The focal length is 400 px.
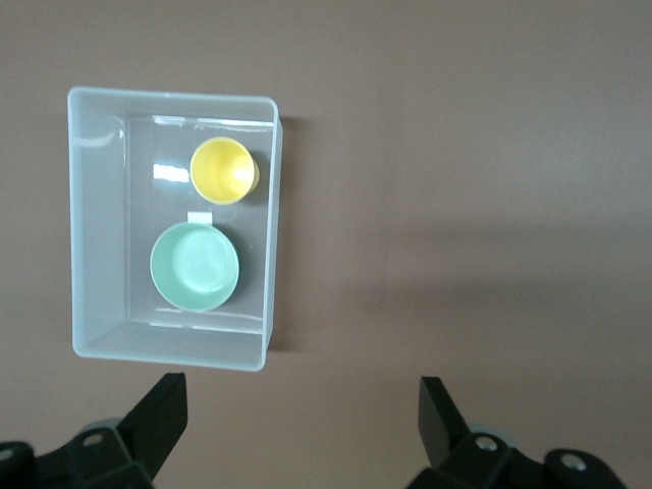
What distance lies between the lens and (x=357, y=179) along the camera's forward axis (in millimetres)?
545

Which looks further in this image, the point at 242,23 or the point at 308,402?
the point at 308,402

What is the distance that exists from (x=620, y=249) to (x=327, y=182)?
41.8cm

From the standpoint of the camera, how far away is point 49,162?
557 mm

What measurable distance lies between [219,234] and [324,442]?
0.349 m

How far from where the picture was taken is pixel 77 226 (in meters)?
0.473

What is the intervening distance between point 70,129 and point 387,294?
44.5 cm

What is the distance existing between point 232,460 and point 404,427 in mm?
270

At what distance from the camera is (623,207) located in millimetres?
536

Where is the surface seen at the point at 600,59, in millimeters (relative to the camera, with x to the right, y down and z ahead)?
(356, -248, 514)

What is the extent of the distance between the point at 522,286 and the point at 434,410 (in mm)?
489

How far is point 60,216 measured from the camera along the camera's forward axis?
56.6cm

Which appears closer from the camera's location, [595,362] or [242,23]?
[242,23]

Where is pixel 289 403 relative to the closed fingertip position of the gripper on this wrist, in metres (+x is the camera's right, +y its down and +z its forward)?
(-0.049, 0.170, 0.426)

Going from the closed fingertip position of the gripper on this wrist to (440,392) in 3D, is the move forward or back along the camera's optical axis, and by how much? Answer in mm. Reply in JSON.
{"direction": "back", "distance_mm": 31}

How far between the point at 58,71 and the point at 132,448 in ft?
2.007

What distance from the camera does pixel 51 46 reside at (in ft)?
1.757

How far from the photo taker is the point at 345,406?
588mm

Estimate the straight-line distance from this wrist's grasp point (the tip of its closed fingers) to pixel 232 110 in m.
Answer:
0.412

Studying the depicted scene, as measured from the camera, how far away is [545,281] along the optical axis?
55.2 cm

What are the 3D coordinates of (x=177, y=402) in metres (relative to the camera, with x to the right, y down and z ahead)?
(-0.055, 0.056, 0.143)

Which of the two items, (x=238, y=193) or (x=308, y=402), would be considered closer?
(x=238, y=193)

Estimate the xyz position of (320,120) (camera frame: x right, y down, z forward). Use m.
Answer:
(-0.012, -0.174, 0.537)

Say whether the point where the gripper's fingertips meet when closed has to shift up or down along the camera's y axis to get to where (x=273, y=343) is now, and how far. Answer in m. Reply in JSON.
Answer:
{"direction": "down", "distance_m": 0.077}

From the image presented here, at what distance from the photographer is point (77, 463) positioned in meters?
0.095
